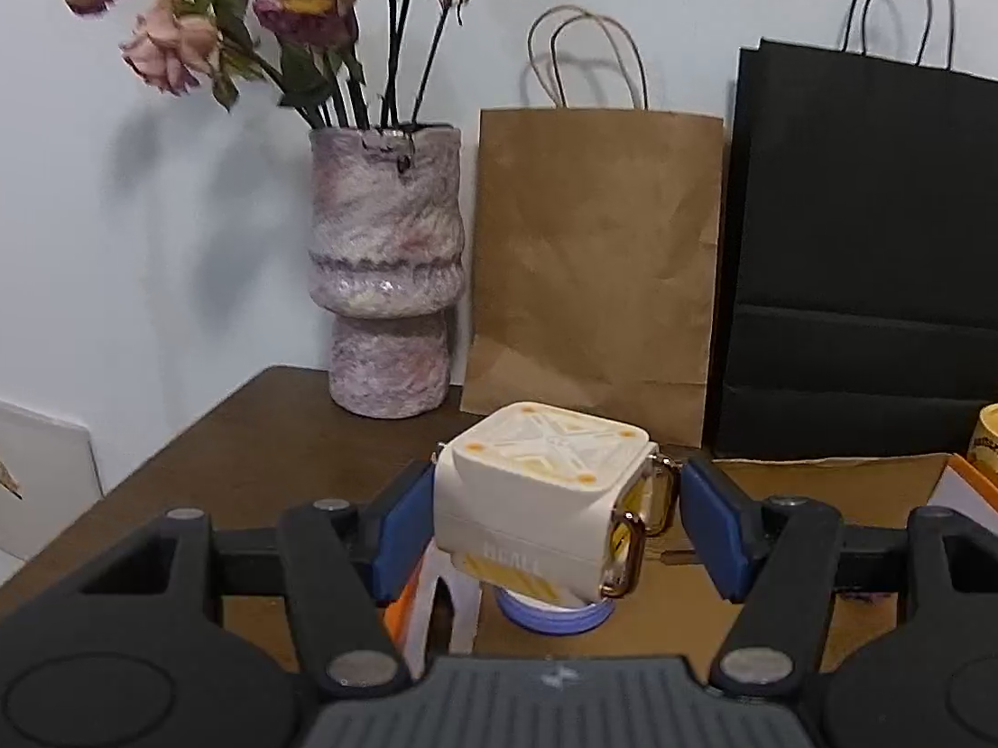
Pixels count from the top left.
Prompt: Quick check: width of the purple-white vase, in cm?
Response: about 12.3 centimetres

Prompt: So how far is the brown paper bag at (x=598, y=207) from the black paper bag at (x=879, y=210), in cm?
Response: about 21.8 centimetres

Prompt: Need depth of the purple-white vase from the camera. [cm]
Response: about 49.1 centimetres

